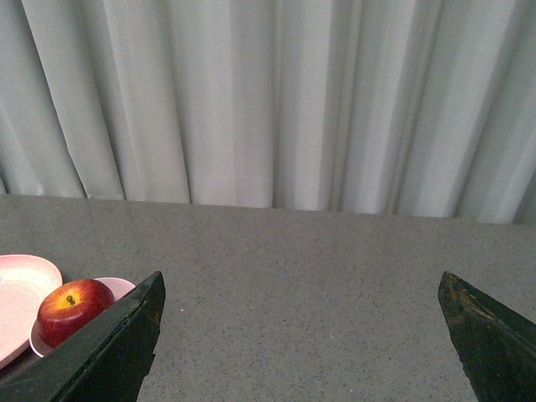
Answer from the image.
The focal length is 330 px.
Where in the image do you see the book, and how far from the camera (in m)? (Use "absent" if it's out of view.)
absent
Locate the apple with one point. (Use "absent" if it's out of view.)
(71, 308)
